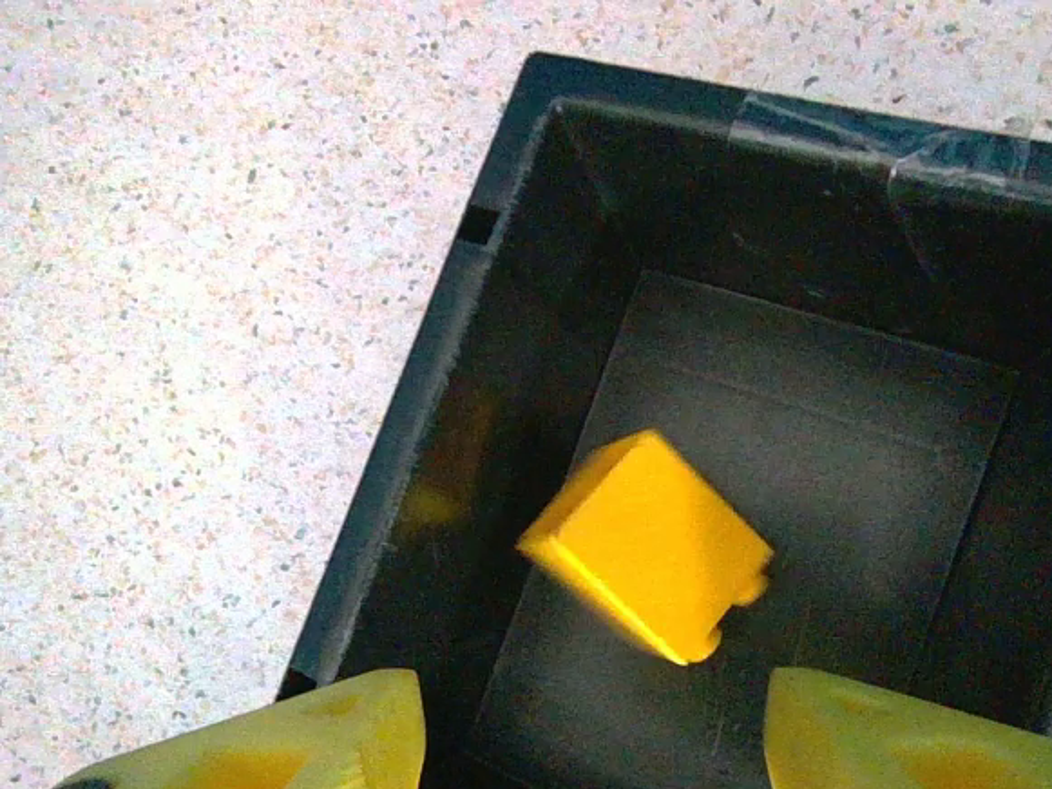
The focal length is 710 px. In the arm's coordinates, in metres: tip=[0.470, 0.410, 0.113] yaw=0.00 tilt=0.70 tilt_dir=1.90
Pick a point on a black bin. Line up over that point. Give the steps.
Black bin: at (435, 362)
Spot straight below the gripper: (665, 660)
Gap right in the picture ≈ -0.033 m
Gap up in the picture ≈ 0.054 m
Picture right, in the arm's axes = (cos(yaw), sin(yaw)) = (cos(0.00), sin(0.00)) = (1.000, 0.000)
Picture up, in the arm's axes = (-sin(yaw), cos(yaw)) = (0.000, 1.000)
Move = gap right × picture right + gap up × picture up = -0.033 × (1.000, 0.000) + 0.054 × (0.000, 1.000) = (-0.033, 0.054) m
Goal = tip + move = (0.470, 0.410) + (-0.033, 0.054) = (0.437, 0.464) m
Length of the move = √((-0.033)² + 0.054²) = 0.063 m
Lined up before moving (within 0.02 m)? 0.063 ≥ 0.02, so no
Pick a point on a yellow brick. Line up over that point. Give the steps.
Yellow brick: at (649, 543)
Spot straight below the gripper: (665, 660)
Gap right in the picture ≈ -0.002 m
Gap up in the picture ≈ 0.024 m
Picture right, in the arm's axes = (cos(yaw), sin(yaw)) = (cos(0.00), sin(0.00)) = (1.000, 0.000)
Picture up, in the arm's axes = (-sin(yaw), cos(yaw)) = (0.000, 1.000)
Move = gap right × picture right + gap up × picture up = -0.002 × (1.000, 0.000) + 0.024 × (0.000, 1.000) = (-0.002, 0.024) m
Goal = tip + move = (0.470, 0.410) + (-0.002, 0.024) = (0.468, 0.434) m
Length of the move = √((-0.002)² + 0.024²) = 0.024 m
Lined up before moving (within 0.02 m)? 0.024 ≥ 0.02, so no
